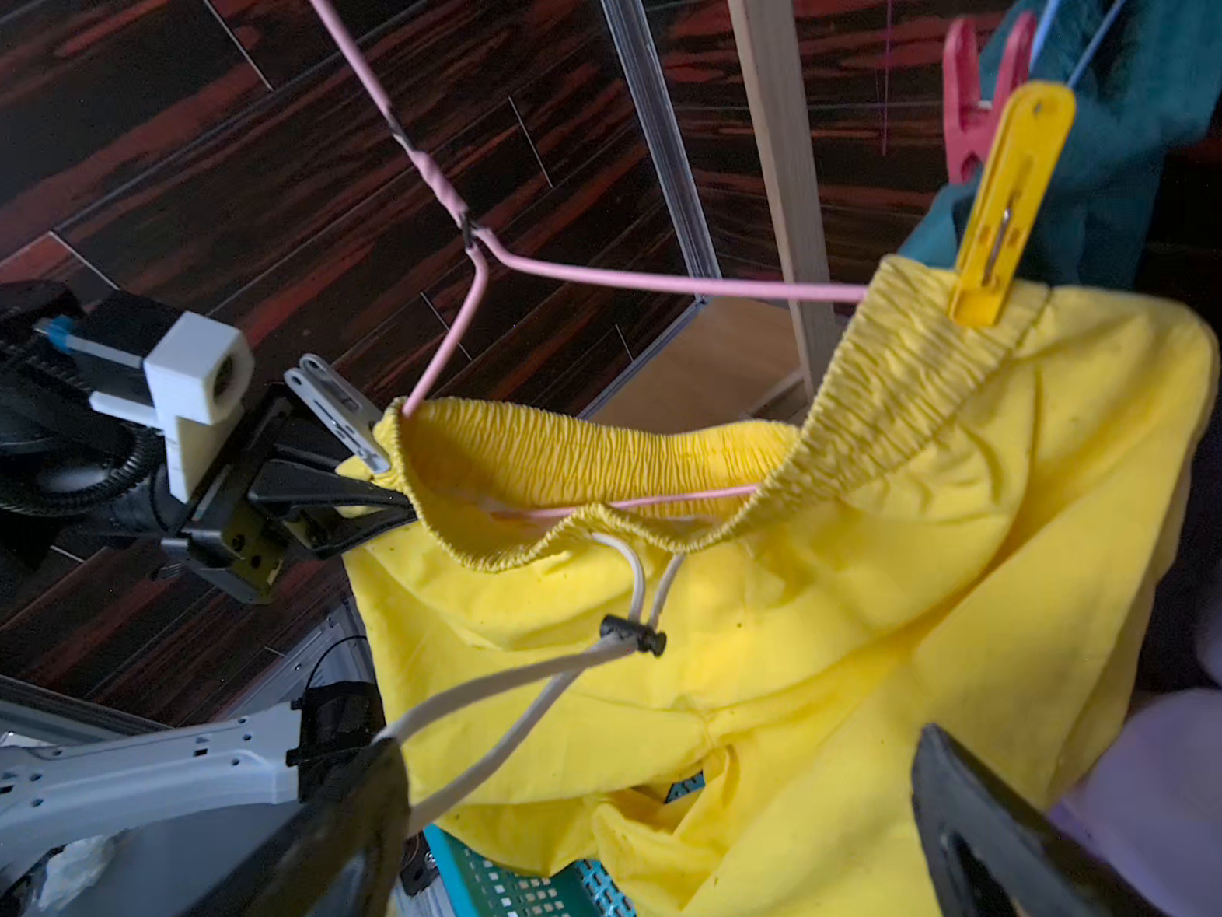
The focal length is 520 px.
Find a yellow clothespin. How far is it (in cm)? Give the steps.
Pixel: (1035, 127)
Opposite edges: (978, 192), (1036, 214)
Size in pixels = sqrt((1036 - 978)^2 + (214 - 192)^2) = 62 px
Real size: about 1.6 cm
Depth = focal length * real size / size in pixels = 520 * 1.6 / 62 = 13.4 cm
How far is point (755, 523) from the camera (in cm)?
20.0
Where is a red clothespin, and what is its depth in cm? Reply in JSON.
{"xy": [972, 118], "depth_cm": 16.6}
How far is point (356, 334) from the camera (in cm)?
65.8
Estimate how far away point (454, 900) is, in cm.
38.3
